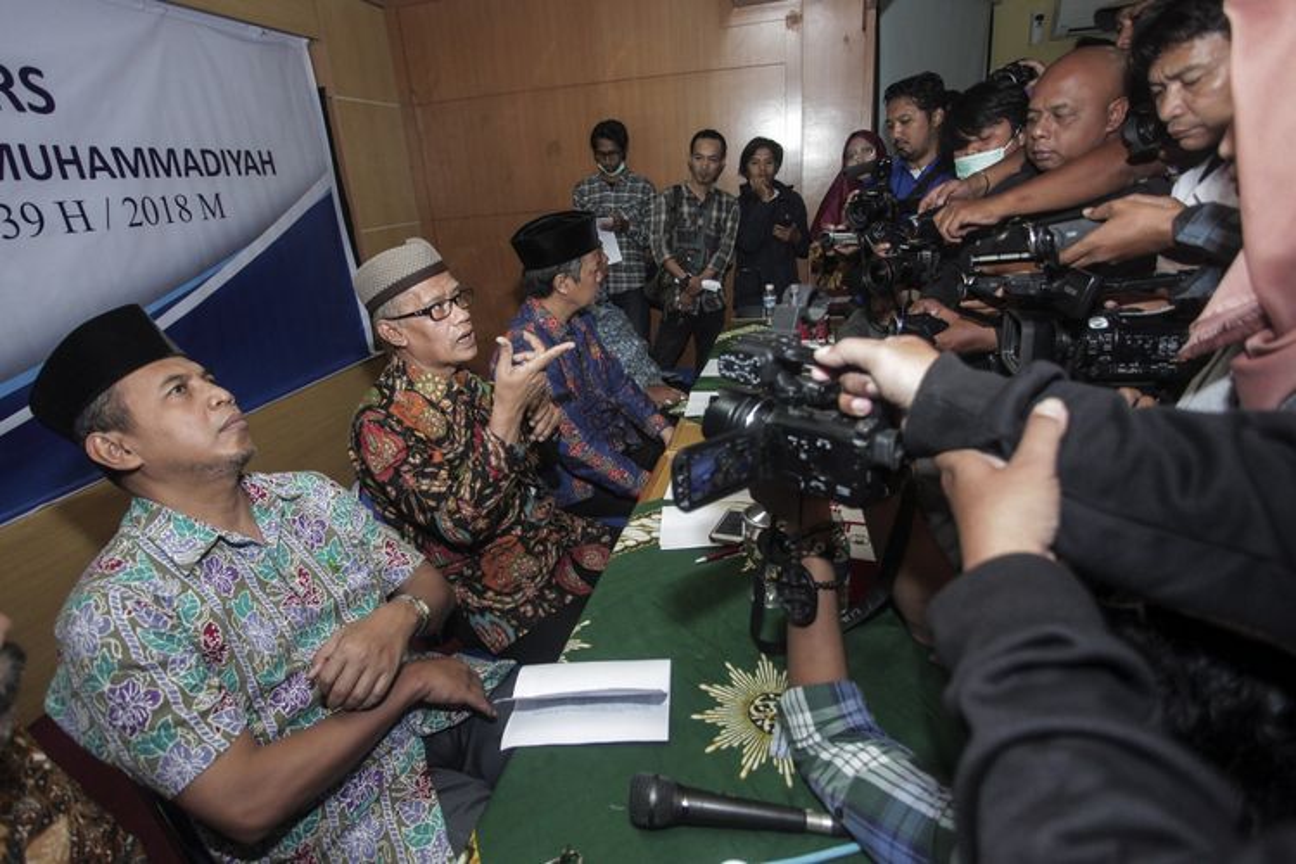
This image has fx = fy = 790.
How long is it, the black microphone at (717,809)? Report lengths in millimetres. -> 226
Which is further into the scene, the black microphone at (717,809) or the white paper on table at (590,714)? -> white paper on table
